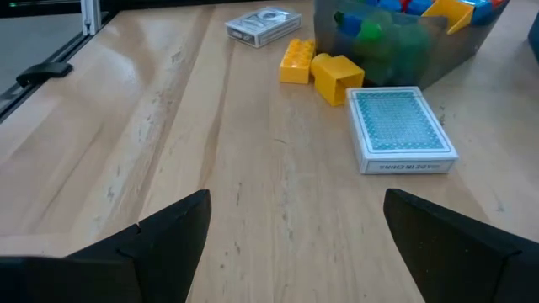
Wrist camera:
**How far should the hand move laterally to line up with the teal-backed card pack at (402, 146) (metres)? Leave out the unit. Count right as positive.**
0.086

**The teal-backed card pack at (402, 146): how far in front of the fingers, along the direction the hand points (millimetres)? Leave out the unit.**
94

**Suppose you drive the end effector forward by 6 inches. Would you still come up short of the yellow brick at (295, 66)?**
Yes

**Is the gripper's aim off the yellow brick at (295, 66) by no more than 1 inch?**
No

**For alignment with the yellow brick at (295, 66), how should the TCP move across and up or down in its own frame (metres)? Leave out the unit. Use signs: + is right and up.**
0.015, 0.041

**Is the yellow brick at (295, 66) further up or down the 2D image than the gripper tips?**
Up

